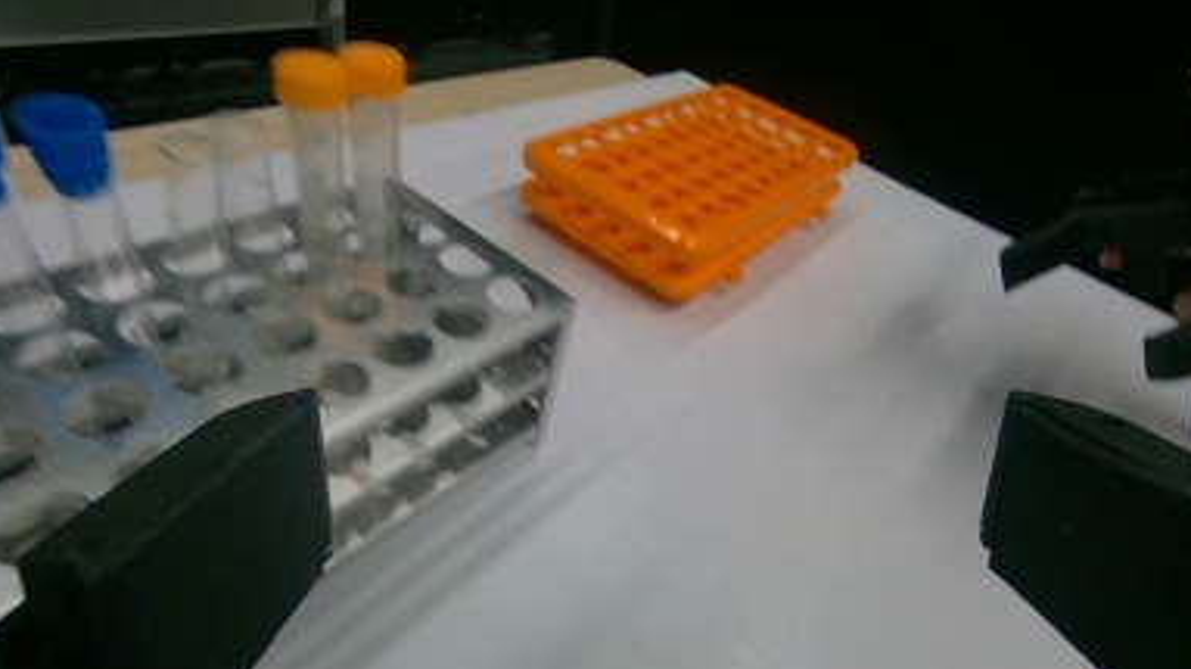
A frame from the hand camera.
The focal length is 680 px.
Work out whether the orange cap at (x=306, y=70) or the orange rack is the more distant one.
the orange rack
